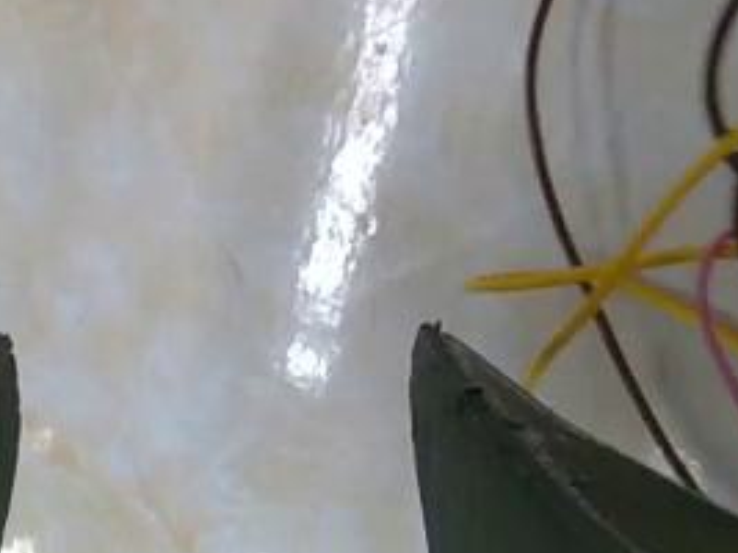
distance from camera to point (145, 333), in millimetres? 226
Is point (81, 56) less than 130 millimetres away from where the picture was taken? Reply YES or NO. NO
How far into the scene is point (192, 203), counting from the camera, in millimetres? 214
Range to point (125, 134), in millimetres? 221
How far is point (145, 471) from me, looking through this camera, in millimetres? 233
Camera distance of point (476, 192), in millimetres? 182
